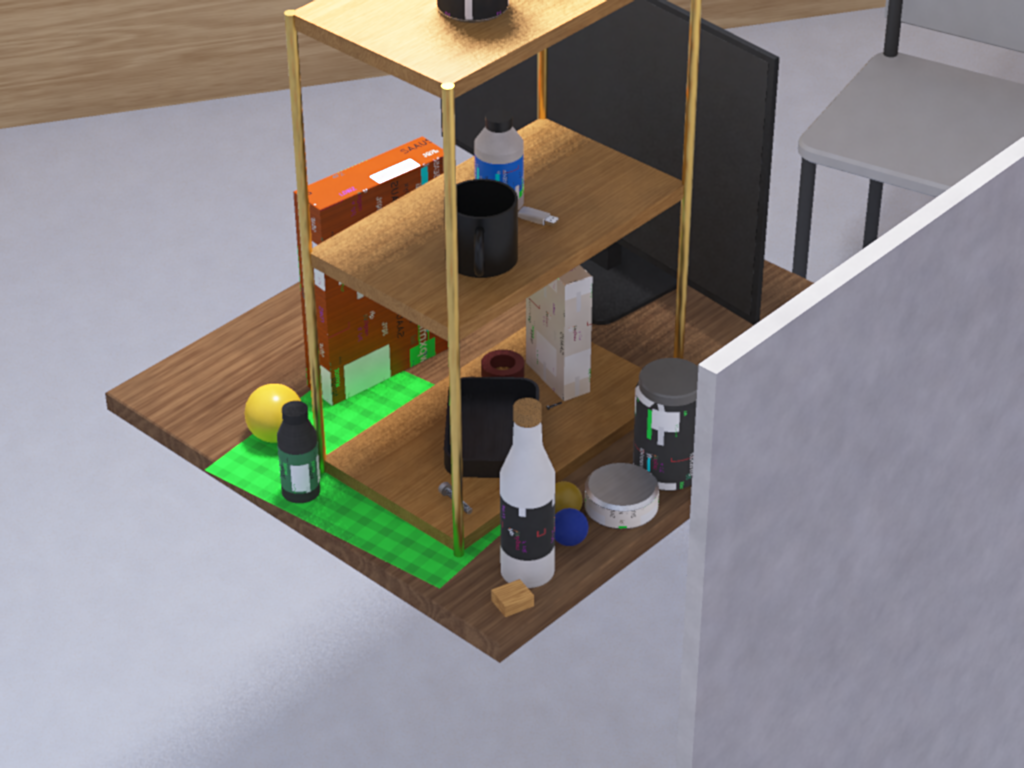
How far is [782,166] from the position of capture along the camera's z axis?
4.954 meters

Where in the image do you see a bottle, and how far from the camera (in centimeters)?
(298, 454), 260.8 centimeters

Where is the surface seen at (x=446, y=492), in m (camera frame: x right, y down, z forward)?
(-0.075, 0.125, 2.625)

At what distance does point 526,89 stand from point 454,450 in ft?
2.202

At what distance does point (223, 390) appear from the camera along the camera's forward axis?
2826 millimetres

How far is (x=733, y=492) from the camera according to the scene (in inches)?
83.49

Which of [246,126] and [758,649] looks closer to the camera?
[758,649]

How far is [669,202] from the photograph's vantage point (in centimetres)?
261.0

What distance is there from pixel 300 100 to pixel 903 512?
77.3cm

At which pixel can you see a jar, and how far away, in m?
(666, 421), 2.600 m

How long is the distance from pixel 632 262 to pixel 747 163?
370 millimetres

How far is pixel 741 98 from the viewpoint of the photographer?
265.3cm

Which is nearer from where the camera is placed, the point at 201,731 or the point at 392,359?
the point at 392,359

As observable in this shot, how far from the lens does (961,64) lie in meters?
5.307

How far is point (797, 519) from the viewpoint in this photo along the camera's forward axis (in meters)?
2.247

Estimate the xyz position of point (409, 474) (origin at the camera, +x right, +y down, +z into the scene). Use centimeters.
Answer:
(-11.9, 10.5, 266.6)

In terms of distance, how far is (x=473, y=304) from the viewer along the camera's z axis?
7.976 ft

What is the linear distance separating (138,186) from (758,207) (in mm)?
2455

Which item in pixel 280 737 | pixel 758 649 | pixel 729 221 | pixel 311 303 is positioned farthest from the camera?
pixel 280 737
